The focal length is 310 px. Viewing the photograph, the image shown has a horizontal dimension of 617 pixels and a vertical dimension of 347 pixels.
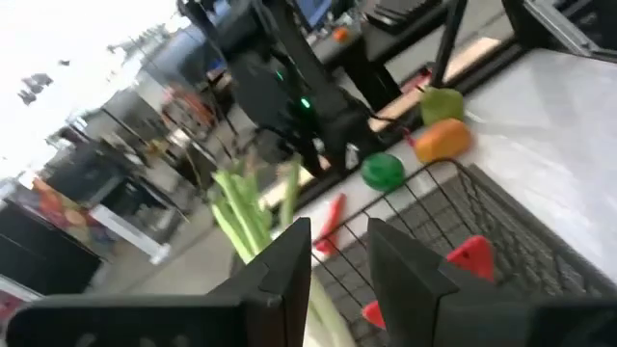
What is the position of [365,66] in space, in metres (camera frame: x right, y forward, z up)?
(0.170, 0.971, 0.341)

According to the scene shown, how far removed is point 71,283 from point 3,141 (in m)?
1.92

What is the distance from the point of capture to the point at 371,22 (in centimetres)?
112.7

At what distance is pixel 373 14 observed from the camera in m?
1.09

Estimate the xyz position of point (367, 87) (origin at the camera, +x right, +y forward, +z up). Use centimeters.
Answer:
(18.5, 101.9, 29.1)

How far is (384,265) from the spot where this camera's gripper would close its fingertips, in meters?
0.03

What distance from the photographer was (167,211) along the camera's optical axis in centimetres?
400.5

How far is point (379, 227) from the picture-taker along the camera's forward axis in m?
0.10

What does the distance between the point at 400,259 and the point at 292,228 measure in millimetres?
34

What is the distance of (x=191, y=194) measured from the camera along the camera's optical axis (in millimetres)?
4249

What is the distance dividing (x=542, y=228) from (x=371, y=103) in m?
0.77

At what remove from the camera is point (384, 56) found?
3.026 feet

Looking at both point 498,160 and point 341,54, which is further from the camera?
point 341,54

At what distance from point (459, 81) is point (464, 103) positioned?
102mm

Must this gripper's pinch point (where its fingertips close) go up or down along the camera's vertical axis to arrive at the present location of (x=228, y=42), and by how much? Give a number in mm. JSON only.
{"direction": "up", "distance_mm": 191}

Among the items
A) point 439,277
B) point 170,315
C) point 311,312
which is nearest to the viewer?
point 170,315

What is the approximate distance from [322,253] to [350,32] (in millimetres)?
712

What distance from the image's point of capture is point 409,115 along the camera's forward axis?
2.152 feet

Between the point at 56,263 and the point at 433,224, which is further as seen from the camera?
the point at 56,263

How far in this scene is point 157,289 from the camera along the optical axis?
3150mm

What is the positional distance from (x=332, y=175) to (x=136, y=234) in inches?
140.07

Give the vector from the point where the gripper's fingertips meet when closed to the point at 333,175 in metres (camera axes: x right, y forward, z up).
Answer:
(0.039, 0.598, 0.020)

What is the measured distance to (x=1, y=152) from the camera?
3.59 m

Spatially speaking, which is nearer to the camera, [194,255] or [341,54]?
[341,54]

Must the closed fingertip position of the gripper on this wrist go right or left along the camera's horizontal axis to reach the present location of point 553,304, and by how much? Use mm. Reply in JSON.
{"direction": "right", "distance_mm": 17}

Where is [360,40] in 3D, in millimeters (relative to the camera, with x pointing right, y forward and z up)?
(145, 925, 402)

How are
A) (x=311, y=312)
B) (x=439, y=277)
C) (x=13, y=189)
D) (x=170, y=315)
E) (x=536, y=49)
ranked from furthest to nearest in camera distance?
(x=13, y=189), (x=536, y=49), (x=311, y=312), (x=439, y=277), (x=170, y=315)
